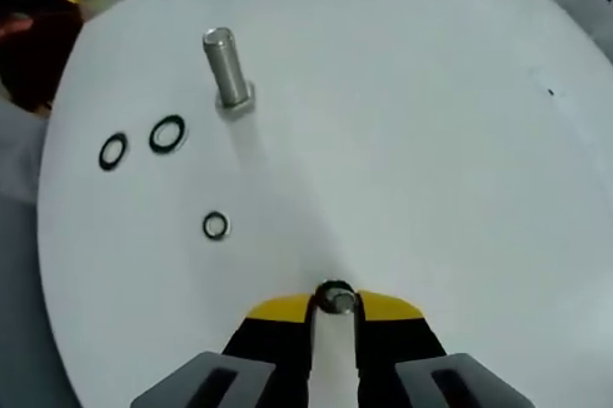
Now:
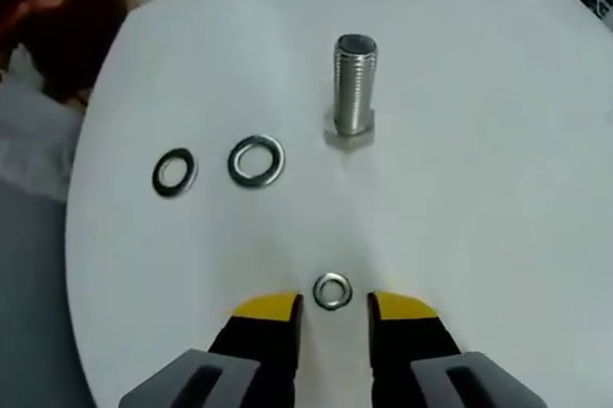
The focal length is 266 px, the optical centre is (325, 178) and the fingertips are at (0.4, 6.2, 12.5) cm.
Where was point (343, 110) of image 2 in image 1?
[225, 92]
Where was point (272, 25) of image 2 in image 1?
[194, 27]
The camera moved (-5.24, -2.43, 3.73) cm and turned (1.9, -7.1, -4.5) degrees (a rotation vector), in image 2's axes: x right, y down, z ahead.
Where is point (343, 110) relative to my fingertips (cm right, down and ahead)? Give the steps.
In image 1: (225, 92)
Lens distortion: too large to triangulate
Estimated depth ~ 13.5 cm
Right of the camera = (x - centre x) * depth / focal length = (343 - 325) * 13.5 / 266 = 0.9 cm
Down from the camera = (y - centre y) * depth / focal length = (110 - 178) * 13.5 / 266 = -3.5 cm
Offset = (right, down, depth) - fingertips = (0.9, -3.5, 13.5) - (0.4, 6.2, 12.5) = (0.5, -9.7, 1.0) cm
Is that point where the fingertips would close? no
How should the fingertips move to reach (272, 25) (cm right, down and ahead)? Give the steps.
In image 1: (194, 27)
Lens distortion: too large to triangulate
Estimated depth ~ 22.2 cm
Right of the camera ~ -5.1 cm
Down from the camera ~ -14.7 cm
Offset = (right, down, depth) - fingertips = (-5.1, -14.7, 22.2) - (0.4, 6.2, 12.5) = (-5.5, -20.9, 9.7) cm
Is that point where the fingertips would close? no
